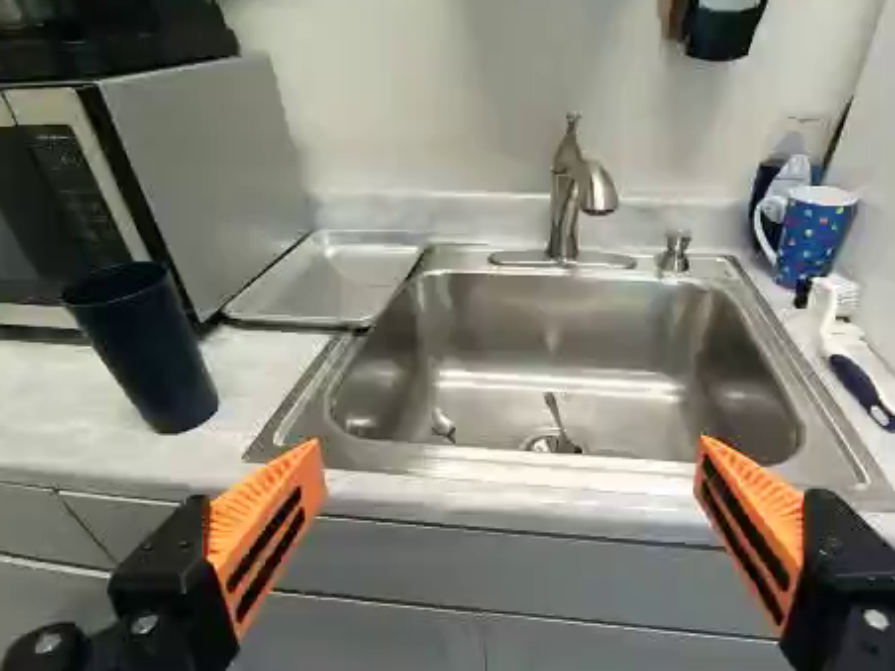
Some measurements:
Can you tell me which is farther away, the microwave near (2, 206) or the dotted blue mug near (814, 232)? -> Of the microwave near (2, 206) and the dotted blue mug near (814, 232), the one with the larger depth is the dotted blue mug.
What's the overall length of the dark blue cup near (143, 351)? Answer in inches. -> Measured along its longest side, the dark blue cup near (143, 351) is about 6.7 in.
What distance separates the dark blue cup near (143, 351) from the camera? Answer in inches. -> The camera is separated from the dark blue cup near (143, 351) by 16.4 in.
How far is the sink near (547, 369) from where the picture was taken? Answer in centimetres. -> From where the picture was taken, the sink near (547, 369) is about 81.9 cm away.
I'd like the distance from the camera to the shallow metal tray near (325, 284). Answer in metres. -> From the lens, the shallow metal tray near (325, 284) is about 0.745 m away.
